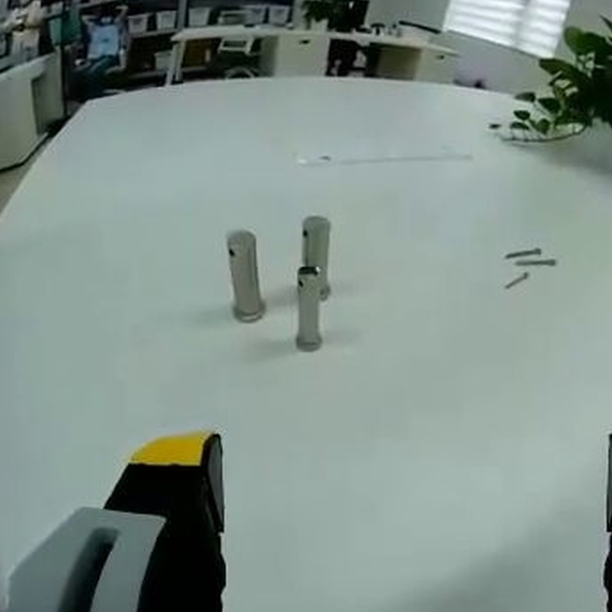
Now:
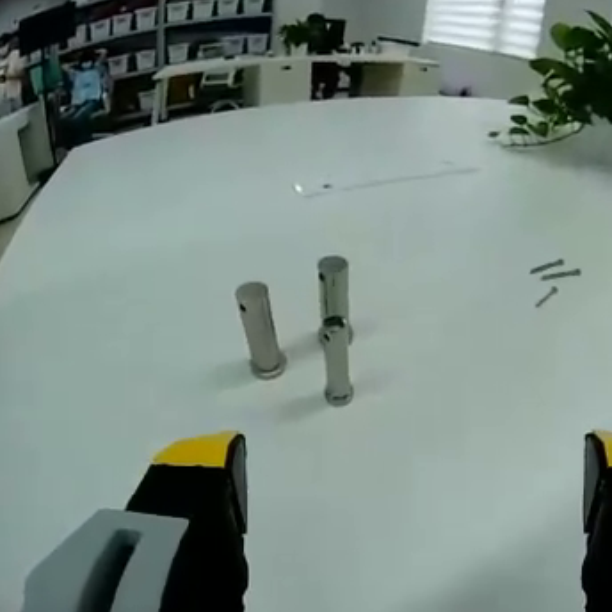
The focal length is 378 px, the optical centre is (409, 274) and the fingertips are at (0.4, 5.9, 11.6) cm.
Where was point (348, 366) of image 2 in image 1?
[318, 315]
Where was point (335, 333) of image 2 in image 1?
[309, 281]
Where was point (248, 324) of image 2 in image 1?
[234, 269]
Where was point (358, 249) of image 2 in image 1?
[347, 218]
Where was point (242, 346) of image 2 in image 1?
[227, 288]
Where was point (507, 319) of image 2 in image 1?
[479, 297]
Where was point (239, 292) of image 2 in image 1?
[229, 238]
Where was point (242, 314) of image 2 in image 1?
[231, 258]
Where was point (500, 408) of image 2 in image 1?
[458, 373]
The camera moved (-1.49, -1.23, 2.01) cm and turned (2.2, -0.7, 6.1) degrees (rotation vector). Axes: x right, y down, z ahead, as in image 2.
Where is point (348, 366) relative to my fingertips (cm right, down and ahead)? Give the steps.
In image 1: (318, 315)
Lens distortion: small
With the camera's turn undone = (318, 315) rotated by (-2.2, 0.7, -6.1) degrees = (328, 339)
Parallax in y = 339 − 366 = -27 px
Pixels from centre = 339 − 274 = 65 px
Depth = (focal length × move down − pixels from centre × move ahead) ÷ parallax = (378 × (-1.23) − 65 × 2.01) ÷ (-27) = (-464.94 − 130.65) ÷ (-27) = -595.59 ÷ (-27) = 22.1 cm
Right of the camera ≈ -3.7 cm
Down from the camera ≈ 5.5 cm
From the fingertips = (right, down, depth) − fingertips = (-3.7, 5.5, 22.1) − (0.4, 5.9, 11.6) = (-4.1, -0.4, 10.5) cm
Would the fingertips close on that exact spot? no
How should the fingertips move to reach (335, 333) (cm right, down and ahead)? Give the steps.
In image 1: (309, 281)
Lens distortion: small
With the camera's turn undone = (309, 281) rotated by (-2.2, 0.7, -6.1) degrees = (316, 306)
Parallax in y = 306 − 333 = -27 px
Pixels from centre = 306 − 274 = 32 px
Depth = (focal length × move down − pixels from centre × move ahead) ÷ parallax = (378 × (-1.23) − 32 × 2.01) ÷ (-27) = (-464.94 − 64.32) ÷ (-27) = -529.26 ÷ (-27) = 19.6 cm
Right of the camera = (x − centre x) × depth ÷ focal length = (335 − 409) × 19.6 ÷ 378 = -3.8 cm
Down from the camera = (y − centre y) × depth ÷ focal length = (333 − 274) × 19.6 ÷ 378 = 3.1 cm
From the fingertips = (right, down, depth) − fingertips = (-3.8, 3.1, 19.6) − (0.4, 5.9, 11.6) = (-4.2, -2.8, 8.0) cm
Would the fingertips close on that exact spot? no
